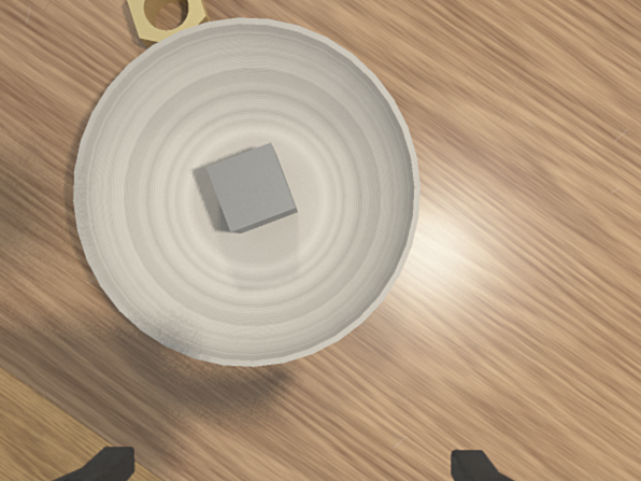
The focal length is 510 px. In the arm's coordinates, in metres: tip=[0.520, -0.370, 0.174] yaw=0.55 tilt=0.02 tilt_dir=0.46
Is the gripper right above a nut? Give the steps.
Nut: pixel (151, 11)
Where the gripper would land: (305, 344)
Error right in the picture ≈ -0.087 m
Error up in the picture ≈ 0.193 m
Picture right, in the arm's axes = (cos(yaw), sin(yaw)) = (cos(0.55), sin(0.55)) = (0.853, 0.523)
Picture up, in the arm's axes = (-sin(yaw), cos(yaw)) = (-0.523, 0.853)
Move = error right × picture right + error up × picture up = -0.087 × (0.853, 0.523) + 0.193 × (-0.523, 0.853) = (-0.175, 0.119) m
New position = tip + move = (0.520, -0.370) + (-0.175, 0.119) = (0.345, -0.251) m
Length of the move = √((-0.175)² + 0.119²) = 0.212 m
Lined up (within 0.02 m)? 0.212 ≥ 0.02, so no
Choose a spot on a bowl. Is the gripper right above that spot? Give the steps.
Bowl: pixel (177, 215)
Where the gripper would land: (305, 344)
Error right in the picture ≈ -0.074 m
Error up in the picture ≈ 0.076 m
Picture right, in the arm's axes = (cos(yaw), sin(yaw)) = (cos(0.55), sin(0.55)) = (0.853, 0.523)
Picture up, in the arm's axes = (-sin(yaw), cos(yaw)) = (-0.523, 0.853)
Move = error right × picture right + error up × picture up = -0.074 × (0.853, 0.523) + 0.076 × (-0.523, 0.853) = (-0.103, 0.026) m
New position = tip + move = (0.520, -0.370) + (-0.103, 0.026) = (0.417, -0.344) m
Length of the move = √((-0.103)² + 0.026²) = 0.106 m
Lined up (within 0.02 m)? 0.106 ≥ 0.02, so no
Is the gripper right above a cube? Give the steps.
Cube: pixel (252, 188)
Where the gripper would land: (305, 344)
Error right in the picture ≈ -0.026 m
Error up in the picture ≈ 0.088 m
Picture right, in the arm's axes = (cos(yaw), sin(yaw)) = (cos(0.55), sin(0.55)) = (0.853, 0.523)
Picture up, in the arm's axes = (-sin(yaw), cos(yaw)) = (-0.523, 0.853)
Move = error right × picture right + error up × picture up = -0.026 × (0.853, 0.523) + 0.088 × (-0.523, 0.853) = (-0.068, 0.061) m
New position = tip + move = (0.520, -0.370) + (-0.068, 0.061) = (0.452, -0.309) m
Length of the move = √((-0.068)² + 0.061²) = 0.091 m
Lined up (within 0.02 m)? 0.091 ≥ 0.02, so no
